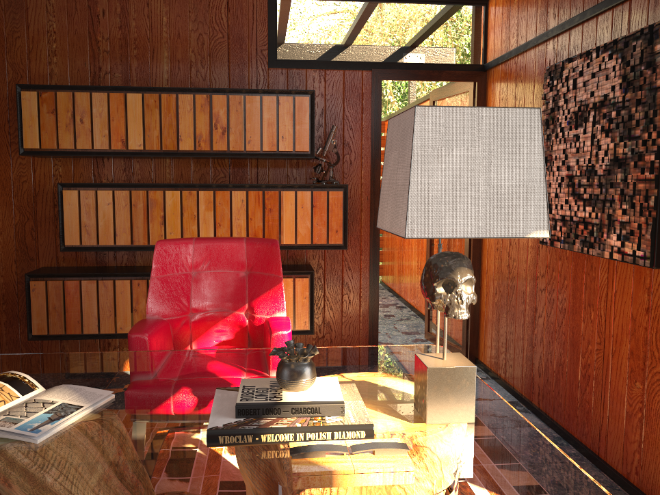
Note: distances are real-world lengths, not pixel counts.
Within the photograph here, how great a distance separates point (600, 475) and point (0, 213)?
352 centimetres

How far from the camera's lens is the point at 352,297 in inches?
156

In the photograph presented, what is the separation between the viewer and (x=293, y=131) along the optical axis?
3526 millimetres

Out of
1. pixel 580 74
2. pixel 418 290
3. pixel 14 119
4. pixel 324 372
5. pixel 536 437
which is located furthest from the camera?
pixel 418 290

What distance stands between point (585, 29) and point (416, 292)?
331 cm

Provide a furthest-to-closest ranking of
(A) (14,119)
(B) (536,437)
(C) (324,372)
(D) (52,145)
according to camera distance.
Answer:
1. (A) (14,119)
2. (D) (52,145)
3. (C) (324,372)
4. (B) (536,437)

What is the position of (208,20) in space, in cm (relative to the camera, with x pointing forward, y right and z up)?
(369, -74, 139)

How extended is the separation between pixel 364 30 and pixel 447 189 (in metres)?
2.84

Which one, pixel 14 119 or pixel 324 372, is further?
pixel 14 119

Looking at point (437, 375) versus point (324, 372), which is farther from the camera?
point (324, 372)

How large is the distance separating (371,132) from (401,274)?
270 cm

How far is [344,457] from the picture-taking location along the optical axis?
1.19 meters

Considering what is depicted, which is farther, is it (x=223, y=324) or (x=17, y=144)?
(x=17, y=144)

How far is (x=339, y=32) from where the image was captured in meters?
3.80

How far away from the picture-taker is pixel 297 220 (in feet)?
11.7

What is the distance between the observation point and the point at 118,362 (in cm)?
193

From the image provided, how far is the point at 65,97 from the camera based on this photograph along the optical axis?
3.34m

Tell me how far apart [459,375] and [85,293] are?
8.67 feet

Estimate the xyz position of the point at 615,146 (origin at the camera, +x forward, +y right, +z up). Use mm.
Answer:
(2376, 1115, 394)

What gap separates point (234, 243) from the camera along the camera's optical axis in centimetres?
279

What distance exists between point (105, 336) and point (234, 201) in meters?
1.09

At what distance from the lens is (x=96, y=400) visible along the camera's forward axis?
1546mm

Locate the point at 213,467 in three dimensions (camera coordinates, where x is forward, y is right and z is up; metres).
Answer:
(1.22, -0.24, -0.44)
